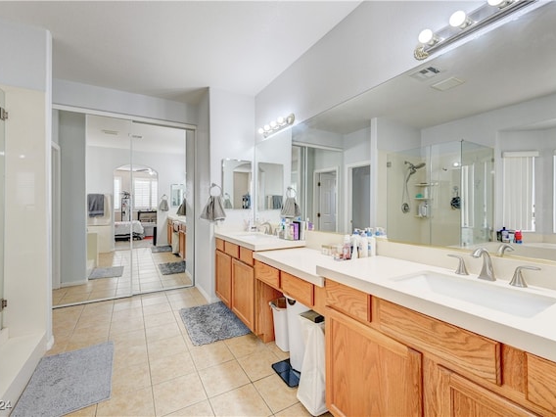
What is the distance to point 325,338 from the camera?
1.33m

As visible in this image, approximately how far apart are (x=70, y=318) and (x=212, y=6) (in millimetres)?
3250

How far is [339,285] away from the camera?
4.07 ft

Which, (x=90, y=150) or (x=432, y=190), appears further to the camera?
(x=90, y=150)

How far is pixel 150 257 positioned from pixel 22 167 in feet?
8.46

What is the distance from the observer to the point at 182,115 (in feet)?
11.6

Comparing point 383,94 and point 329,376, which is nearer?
point 329,376

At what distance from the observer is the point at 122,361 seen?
1.87 m

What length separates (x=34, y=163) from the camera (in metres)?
1.99

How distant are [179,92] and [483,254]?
3465mm

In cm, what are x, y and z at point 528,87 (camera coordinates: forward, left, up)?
(110, -106, 52)

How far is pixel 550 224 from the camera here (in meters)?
1.05

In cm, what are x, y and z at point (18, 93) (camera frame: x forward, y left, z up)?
(194, 212, 94)

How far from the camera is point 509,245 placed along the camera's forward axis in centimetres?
113

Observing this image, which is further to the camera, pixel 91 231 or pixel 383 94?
pixel 91 231

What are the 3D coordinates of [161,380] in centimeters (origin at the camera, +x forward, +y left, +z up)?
(168, 81, -119)

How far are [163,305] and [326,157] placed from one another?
2523 mm

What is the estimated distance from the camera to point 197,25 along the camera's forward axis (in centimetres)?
199

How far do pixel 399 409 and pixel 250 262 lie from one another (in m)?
1.40

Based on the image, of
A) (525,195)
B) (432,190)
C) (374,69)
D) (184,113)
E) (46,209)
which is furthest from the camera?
(184,113)

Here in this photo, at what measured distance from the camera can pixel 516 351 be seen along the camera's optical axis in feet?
2.31

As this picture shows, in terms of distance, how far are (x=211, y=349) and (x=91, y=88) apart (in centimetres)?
330

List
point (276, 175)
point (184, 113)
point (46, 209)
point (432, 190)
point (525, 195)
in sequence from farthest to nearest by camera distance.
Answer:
point (184, 113) > point (276, 175) > point (46, 209) > point (432, 190) > point (525, 195)
